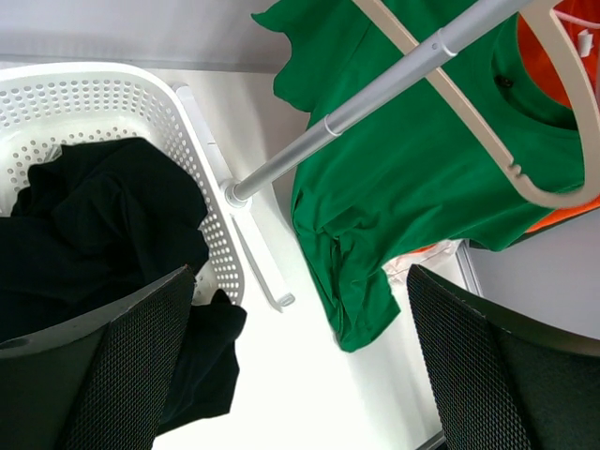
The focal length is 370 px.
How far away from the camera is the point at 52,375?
0.066 metres

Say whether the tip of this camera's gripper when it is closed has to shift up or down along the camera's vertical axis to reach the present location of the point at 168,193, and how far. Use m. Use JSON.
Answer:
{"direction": "up", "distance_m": 0.059}

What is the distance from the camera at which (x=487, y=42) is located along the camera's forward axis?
36.7 cm

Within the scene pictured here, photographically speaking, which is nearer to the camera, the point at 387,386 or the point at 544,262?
the point at 387,386

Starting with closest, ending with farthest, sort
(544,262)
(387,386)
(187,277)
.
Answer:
(187,277)
(387,386)
(544,262)

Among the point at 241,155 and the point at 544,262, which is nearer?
the point at 241,155

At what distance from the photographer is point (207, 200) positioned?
0.474 meters

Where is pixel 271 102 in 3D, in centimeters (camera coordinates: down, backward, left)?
(-21.8, -63.6, 5.5)

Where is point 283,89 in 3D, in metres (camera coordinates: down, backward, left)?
(-0.188, -0.495, 0.027)

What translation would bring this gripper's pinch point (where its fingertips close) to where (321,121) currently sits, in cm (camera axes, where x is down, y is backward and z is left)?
(-12.2, -21.0, -1.9)

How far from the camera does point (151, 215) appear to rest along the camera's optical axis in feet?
1.351

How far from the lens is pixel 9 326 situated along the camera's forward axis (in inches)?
13.19

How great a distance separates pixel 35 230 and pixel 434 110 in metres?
0.460

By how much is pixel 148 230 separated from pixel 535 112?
18.35 inches

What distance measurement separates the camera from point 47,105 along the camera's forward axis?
0.433 metres

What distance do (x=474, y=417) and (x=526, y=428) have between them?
21mm

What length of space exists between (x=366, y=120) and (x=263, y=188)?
0.667ft

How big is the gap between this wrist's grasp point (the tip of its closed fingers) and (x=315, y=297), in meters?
0.455

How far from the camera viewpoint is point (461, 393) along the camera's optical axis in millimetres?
99

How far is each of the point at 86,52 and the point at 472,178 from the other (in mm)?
571

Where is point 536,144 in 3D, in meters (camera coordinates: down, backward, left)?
(-0.104, -0.455, -0.293)

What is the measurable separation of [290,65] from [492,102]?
0.251 meters

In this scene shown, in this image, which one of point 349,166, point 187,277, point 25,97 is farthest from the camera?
point 349,166

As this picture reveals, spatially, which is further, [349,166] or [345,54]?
[349,166]

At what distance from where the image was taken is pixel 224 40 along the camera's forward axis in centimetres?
56.2

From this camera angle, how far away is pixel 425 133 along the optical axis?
18.63 inches

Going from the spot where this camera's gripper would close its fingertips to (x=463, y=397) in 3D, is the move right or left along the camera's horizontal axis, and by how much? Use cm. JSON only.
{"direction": "right", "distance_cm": 4.5}
